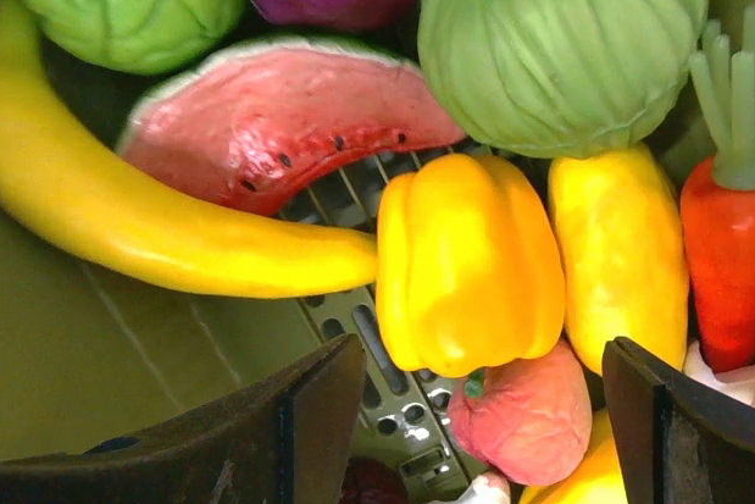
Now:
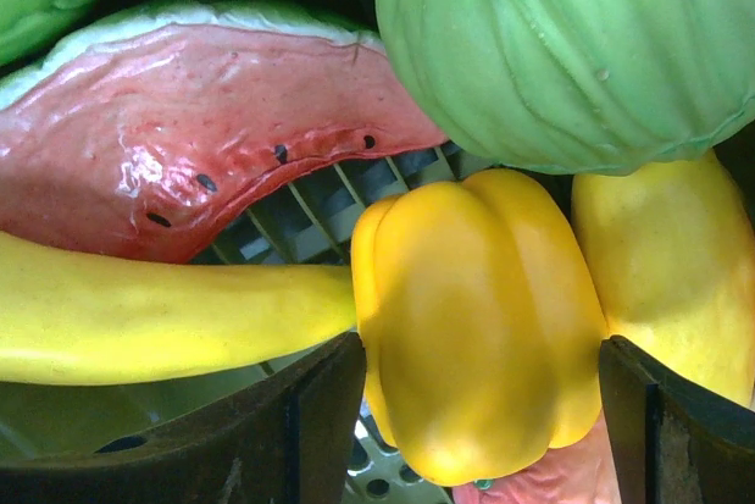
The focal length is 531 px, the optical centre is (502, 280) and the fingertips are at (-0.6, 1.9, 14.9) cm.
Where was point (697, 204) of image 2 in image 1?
[631, 181]
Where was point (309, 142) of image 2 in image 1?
[359, 135]
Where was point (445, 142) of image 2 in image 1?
[456, 142]
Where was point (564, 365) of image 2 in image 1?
[537, 302]
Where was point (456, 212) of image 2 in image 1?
[464, 174]
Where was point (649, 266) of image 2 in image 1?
[600, 230]
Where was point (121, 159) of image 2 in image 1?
[230, 139]
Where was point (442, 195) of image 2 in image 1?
[454, 162]
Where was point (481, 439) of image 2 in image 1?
[473, 339]
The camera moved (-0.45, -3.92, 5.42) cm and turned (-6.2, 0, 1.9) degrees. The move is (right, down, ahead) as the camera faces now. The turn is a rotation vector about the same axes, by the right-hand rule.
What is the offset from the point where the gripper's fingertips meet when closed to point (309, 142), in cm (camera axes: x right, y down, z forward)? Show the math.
Same point in image 1: (359, 135)
Lens distortion: small
Corrected for the turn = (359, 135) rotated by (6.2, 0, -1.9) degrees = (348, 76)
Parallax in y = 76 - 142 = -66 px
Pixels from centre = 76 - 280 = -204 px
Depth = (focal length * move down - pixels from centre * move ahead) / parallax = (531 * (-3.92) - (-204) * 5.42) / (-66) = (-2081.52 - (-1105.68)) / (-66) = -975.84 / (-66) = 14.8 cm
Right of the camera = (x - centre x) * depth / focal length = (309 - 502) * 14.8 / 531 = -5.4 cm
Down from the camera = (y - centre y) * depth / focal length = (142 - 280) * 14.8 / 531 = -3.8 cm
From the fingertips = (right, down, depth) - fingertips = (-5.4, -3.8, 14.8) - (-0.6, 1.9, 14.9) = (-4.8, -5.7, -0.1) cm
Would closing now pinch that exact spot? no
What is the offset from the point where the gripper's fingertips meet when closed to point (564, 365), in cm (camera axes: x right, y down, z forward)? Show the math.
Same point in image 1: (537, 302)
Lens distortion: small
Corrected for the turn = (537, 302) rotated by (6.2, 0, -1.9) degrees = (537, 243)
Parallax in y = 243 - 365 = -122 px
Pixels from centre = 243 - 280 = -37 px
Depth = (focal length * move down - pixels from centre * move ahead) / parallax = (531 * (-3.92) - (-37) * 5.42) / (-122) = (-2081.52 - (-200.54)) / (-122) = -1880.98 / (-122) = 15.4 cm
Right of the camera = (x - centre x) * depth / focal length = (564 - 502) * 15.4 / 531 = 1.8 cm
Down from the camera = (y - centre y) * depth / focal length = (365 - 280) * 15.4 / 531 = 2.5 cm
From the fingertips = (right, down, depth) - fingertips = (1.8, 2.5, 15.4) - (-0.6, 1.9, 14.9) = (2.4, 0.6, 0.5) cm
Would closing now pinch that exact spot? maybe
